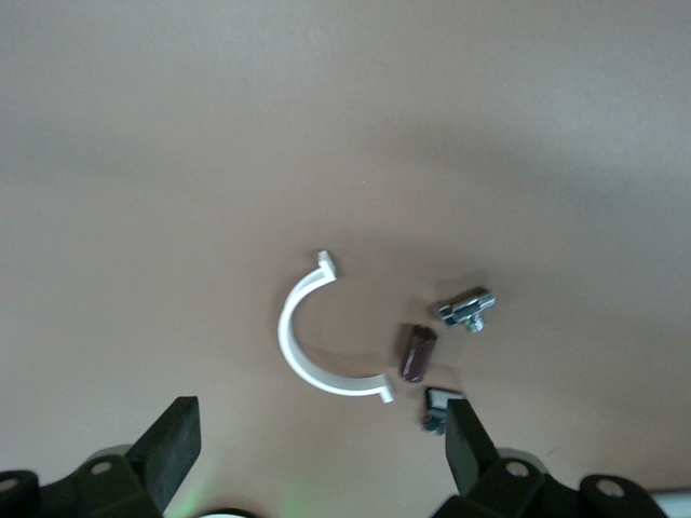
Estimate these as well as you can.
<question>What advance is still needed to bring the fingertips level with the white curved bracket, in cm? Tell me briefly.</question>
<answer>32.6 centimetres from the fingertips.</answer>
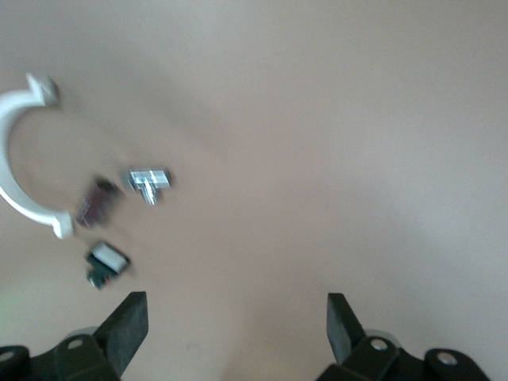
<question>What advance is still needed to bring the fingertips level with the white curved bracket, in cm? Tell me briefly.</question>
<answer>20.5 centimetres from the fingertips.</answer>
